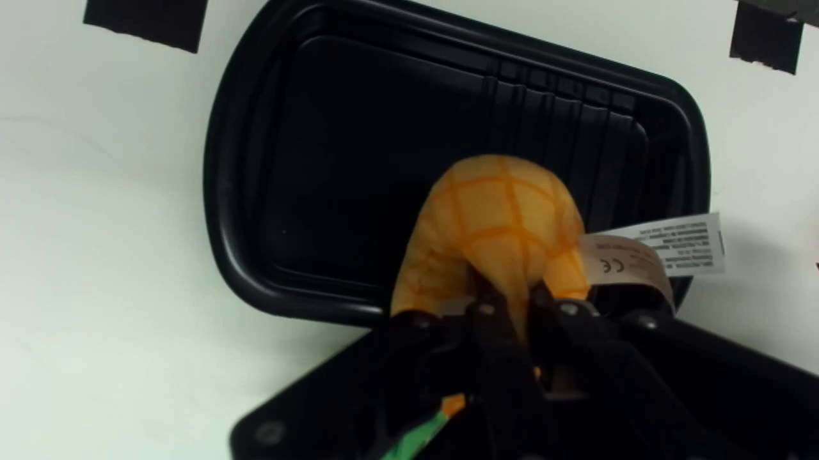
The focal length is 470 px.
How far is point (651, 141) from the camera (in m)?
0.257
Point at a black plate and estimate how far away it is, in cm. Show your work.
Location: (358, 160)
Opposite edges: (204, 163), (710, 163)
Apparent span = 710 - 204 = 506 px
True span ≈ 24.8 cm
Distance from the camera = focal length · true span / apparent span = 470 · 24.8 / 506 = 23.0 cm
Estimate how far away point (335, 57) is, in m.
0.233
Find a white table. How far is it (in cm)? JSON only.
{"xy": [96, 224], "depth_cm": 21.7}
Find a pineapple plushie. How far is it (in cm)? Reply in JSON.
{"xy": [496, 211], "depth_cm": 15.9}
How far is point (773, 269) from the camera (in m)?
0.286
